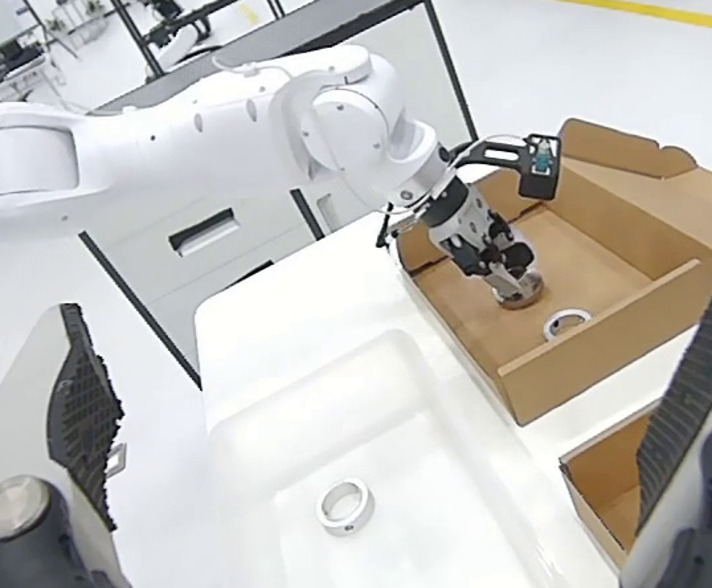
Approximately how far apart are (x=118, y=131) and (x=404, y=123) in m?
0.249

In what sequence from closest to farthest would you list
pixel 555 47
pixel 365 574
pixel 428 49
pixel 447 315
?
1. pixel 365 574
2. pixel 447 315
3. pixel 428 49
4. pixel 555 47

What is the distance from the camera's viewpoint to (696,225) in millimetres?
606

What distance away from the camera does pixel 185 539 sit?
1.591 m

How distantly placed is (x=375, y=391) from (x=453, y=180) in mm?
234

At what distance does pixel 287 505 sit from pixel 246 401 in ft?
0.604

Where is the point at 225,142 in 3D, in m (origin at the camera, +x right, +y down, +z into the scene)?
(-0.116, -0.129, 0.555)

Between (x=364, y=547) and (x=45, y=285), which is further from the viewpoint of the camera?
(x=45, y=285)

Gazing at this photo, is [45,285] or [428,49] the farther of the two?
[45,285]

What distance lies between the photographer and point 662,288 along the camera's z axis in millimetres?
530

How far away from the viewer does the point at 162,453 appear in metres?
1.911

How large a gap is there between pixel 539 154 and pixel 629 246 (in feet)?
0.546

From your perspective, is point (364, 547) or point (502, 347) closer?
point (364, 547)

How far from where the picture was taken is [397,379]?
2.209 feet

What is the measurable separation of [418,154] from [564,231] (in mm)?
267

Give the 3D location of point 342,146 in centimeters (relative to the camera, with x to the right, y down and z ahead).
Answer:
(-1.7, -12.6, 54.9)

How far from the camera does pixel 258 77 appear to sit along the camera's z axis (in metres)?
0.551

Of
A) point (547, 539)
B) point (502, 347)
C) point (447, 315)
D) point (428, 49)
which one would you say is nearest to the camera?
point (547, 539)

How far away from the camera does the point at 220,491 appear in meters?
0.651

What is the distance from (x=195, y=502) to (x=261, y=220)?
0.843 meters

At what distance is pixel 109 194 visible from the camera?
1.894ft

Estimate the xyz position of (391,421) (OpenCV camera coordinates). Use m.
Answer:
(0.028, 0.126, 0.629)

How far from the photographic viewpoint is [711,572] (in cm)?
6.5
